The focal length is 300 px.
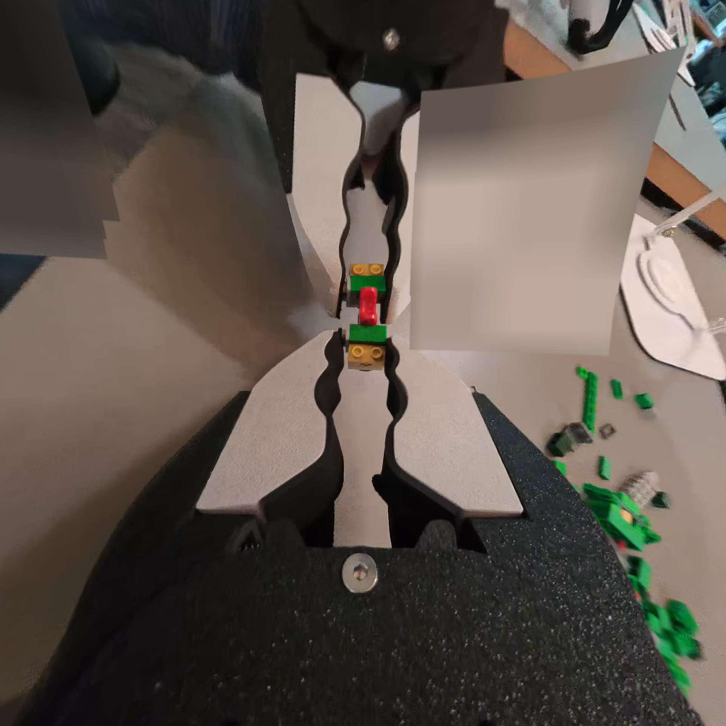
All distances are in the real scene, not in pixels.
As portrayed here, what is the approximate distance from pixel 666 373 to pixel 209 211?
1.436 feet

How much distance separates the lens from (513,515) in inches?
2.44

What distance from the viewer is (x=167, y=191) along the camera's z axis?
0.170 m

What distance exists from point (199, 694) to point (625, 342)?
1.288 feet

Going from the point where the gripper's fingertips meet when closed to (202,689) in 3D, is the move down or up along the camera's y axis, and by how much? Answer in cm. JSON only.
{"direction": "down", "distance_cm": 5.1}

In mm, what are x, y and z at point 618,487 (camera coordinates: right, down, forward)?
(194, 95, 232)

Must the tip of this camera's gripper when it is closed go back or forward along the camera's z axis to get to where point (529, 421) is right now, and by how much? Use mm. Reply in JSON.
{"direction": "forward", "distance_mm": 76}

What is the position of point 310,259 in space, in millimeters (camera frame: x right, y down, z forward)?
(-23, -46, 135)

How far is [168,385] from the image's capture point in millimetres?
140

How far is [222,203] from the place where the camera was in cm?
18.0

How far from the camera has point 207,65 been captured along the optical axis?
0.184 metres

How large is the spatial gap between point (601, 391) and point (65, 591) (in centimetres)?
35.1

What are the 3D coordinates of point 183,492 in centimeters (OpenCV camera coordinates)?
(-3.8, 2.8, 6.5)

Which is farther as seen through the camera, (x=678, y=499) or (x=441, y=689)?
(x=678, y=499)

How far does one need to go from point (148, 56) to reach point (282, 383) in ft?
0.864

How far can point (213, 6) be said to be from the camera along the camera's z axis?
155mm

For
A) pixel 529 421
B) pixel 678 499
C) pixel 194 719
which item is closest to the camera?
pixel 194 719

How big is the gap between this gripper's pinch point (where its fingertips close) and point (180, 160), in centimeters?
15.7

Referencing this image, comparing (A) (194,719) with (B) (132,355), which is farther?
(B) (132,355)

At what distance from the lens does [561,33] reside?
1.281ft

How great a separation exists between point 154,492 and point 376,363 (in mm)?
86

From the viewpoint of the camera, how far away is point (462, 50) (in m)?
0.113

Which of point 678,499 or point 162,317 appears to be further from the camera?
point 678,499

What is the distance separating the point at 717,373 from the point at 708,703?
31.9cm

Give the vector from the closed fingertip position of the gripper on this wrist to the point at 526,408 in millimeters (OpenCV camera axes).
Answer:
(119, 43, 79)

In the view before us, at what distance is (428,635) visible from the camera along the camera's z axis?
4.3 centimetres

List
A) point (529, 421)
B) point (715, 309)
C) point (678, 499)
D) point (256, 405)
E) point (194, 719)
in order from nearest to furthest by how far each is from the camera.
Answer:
point (194, 719)
point (256, 405)
point (529, 421)
point (678, 499)
point (715, 309)
